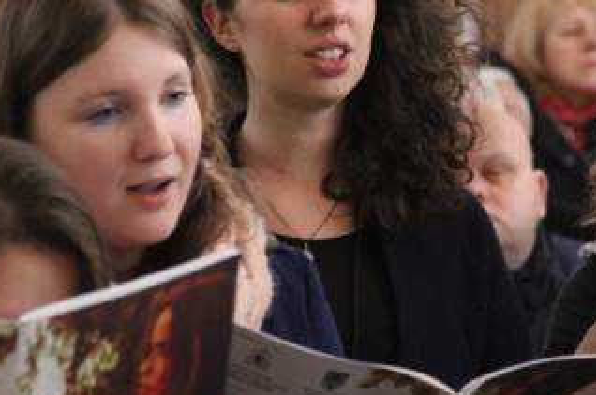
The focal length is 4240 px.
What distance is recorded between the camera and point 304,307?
17.3 ft

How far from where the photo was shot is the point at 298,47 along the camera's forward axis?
6064 millimetres

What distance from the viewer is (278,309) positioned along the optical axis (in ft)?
17.0

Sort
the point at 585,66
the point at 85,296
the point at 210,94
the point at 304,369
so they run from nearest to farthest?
the point at 85,296, the point at 304,369, the point at 210,94, the point at 585,66

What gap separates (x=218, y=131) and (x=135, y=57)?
2.55 ft

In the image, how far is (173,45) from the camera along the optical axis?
4919mm

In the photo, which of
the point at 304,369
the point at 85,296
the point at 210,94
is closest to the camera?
the point at 85,296

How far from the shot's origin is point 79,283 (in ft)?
13.1

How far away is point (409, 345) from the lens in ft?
19.1

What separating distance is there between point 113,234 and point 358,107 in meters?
1.64

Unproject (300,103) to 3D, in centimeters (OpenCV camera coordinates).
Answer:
(0, -14, 615)

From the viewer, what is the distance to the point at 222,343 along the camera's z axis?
12.4ft

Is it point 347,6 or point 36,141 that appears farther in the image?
point 347,6

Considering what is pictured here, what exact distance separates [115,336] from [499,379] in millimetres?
873

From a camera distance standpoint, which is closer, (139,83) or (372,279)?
(139,83)

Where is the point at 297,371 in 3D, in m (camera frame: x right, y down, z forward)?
(0.00, 0.17, 4.16)

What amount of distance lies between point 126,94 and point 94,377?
1314 mm

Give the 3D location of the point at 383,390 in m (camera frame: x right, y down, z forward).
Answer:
(0.08, 0.19, 4.17)

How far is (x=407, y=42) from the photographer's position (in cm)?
638

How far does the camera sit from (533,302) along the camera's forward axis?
8.37 m

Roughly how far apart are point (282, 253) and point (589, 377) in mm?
876

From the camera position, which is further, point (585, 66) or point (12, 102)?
point (585, 66)

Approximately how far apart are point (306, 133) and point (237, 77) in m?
0.34
